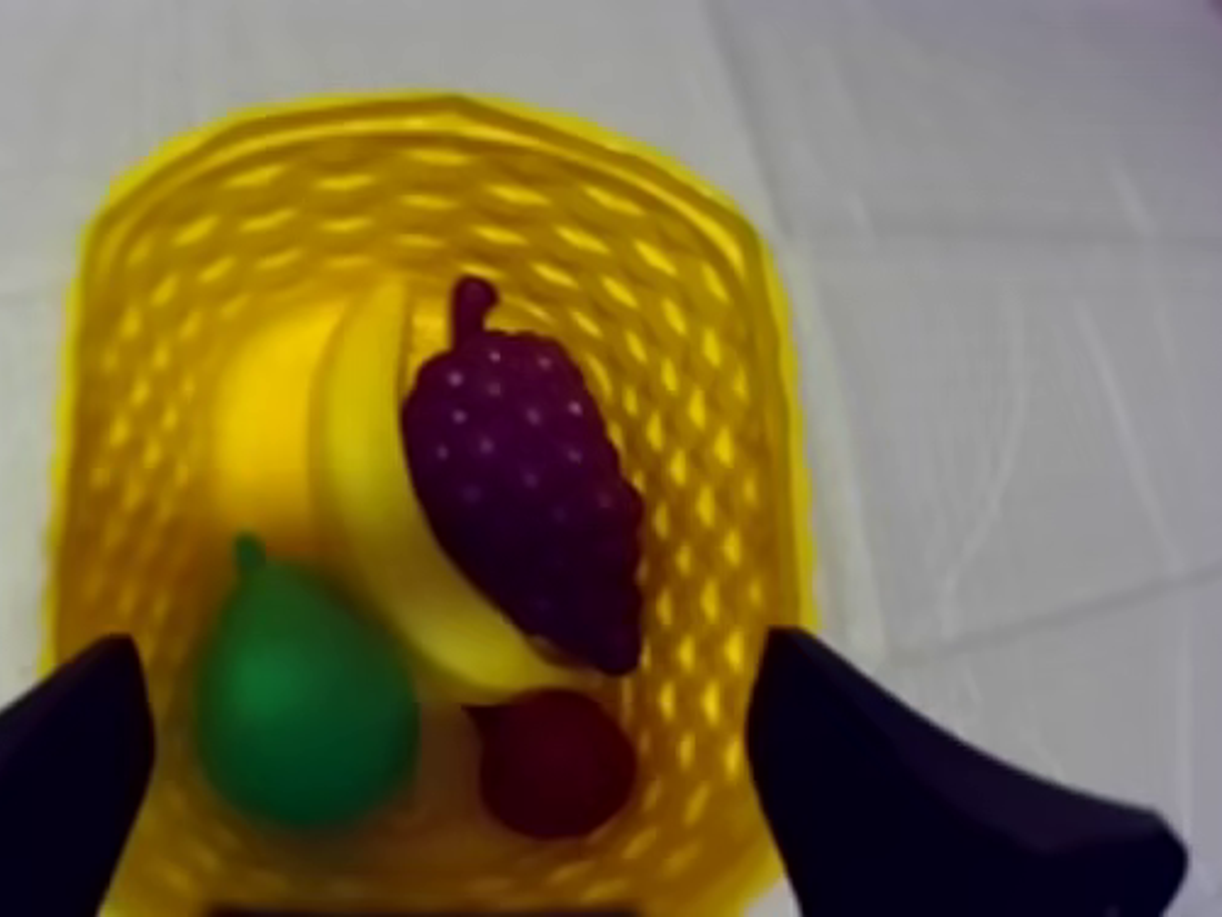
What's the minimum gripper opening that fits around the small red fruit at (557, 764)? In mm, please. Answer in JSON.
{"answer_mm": 46}

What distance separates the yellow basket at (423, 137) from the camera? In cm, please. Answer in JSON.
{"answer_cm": 24.6}

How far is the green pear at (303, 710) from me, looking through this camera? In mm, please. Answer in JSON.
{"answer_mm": 234}

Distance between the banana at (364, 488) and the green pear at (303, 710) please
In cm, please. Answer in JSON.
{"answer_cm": 7.1}

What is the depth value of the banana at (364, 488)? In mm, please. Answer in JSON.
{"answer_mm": 277}

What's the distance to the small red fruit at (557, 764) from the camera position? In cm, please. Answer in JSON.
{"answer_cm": 25.8}

